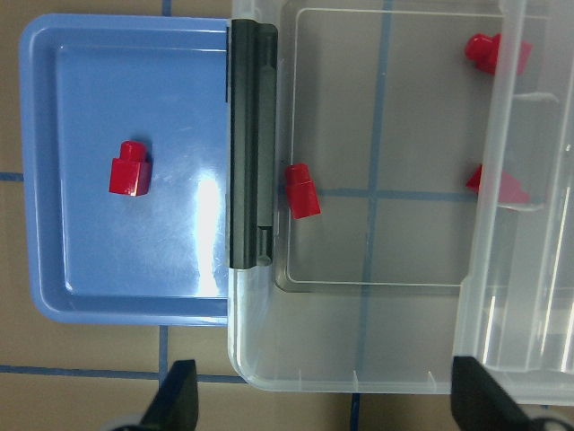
How far ahead of the fingertips, along the gripper's axis, is the red block at [130, 175]?
Answer: 11.3 inches.
In which lateral direction, left or right, does the red block at [130, 175] sit relative to the gripper?
Answer: Left.
Say whether I should move up or down, in my camera's view, to point at the red block at [130, 175].
Answer: Up.
